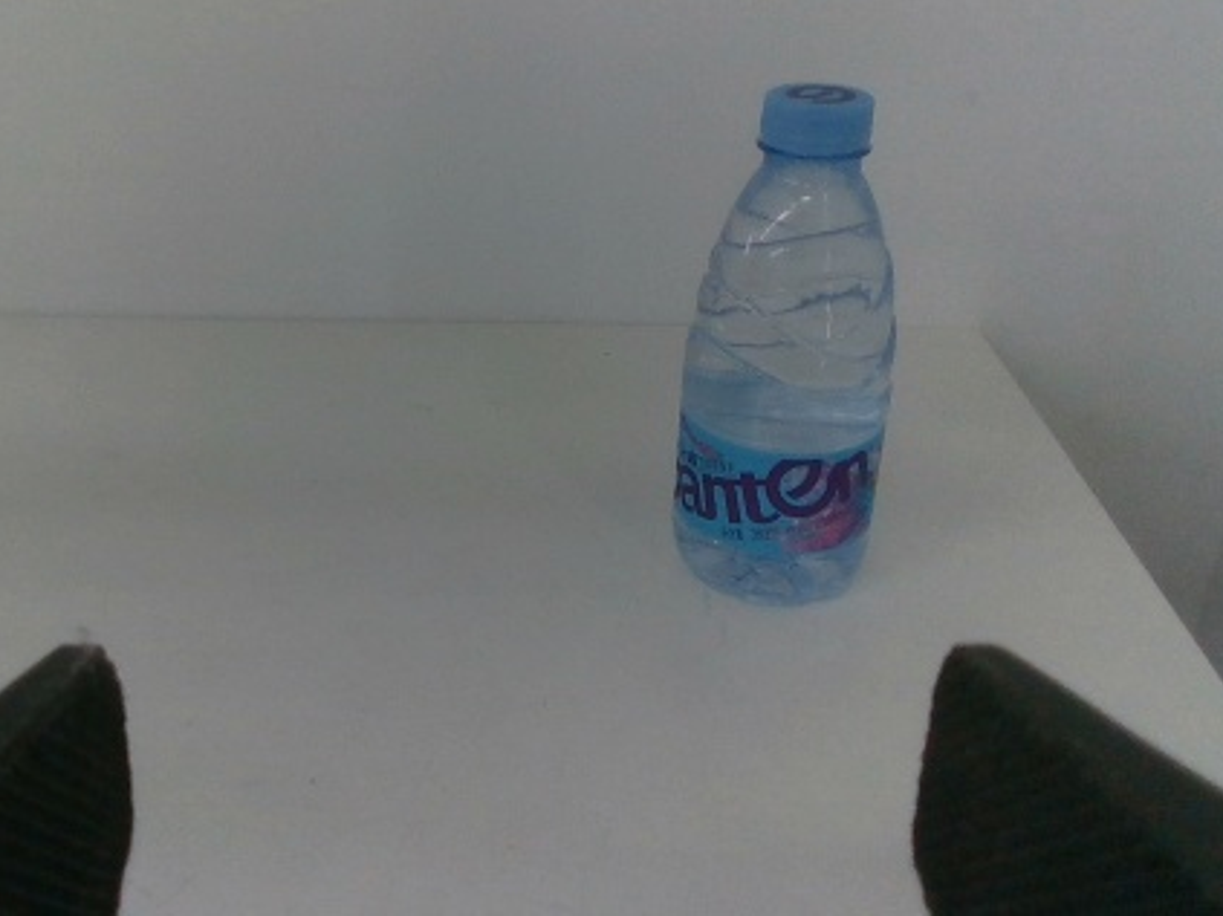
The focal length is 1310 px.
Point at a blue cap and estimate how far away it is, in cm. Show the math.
Location: (819, 125)
Endpoints: (761, 121), (871, 121)
Size in the image = 871 - 761 = 110 px
True size: about 3.1 cm
Depth = focal length * true size / size in the image = 1310 * 3.1 / 110 = 36.9 cm
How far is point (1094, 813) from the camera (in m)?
0.090
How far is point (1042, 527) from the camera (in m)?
0.490
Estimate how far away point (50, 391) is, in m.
0.585
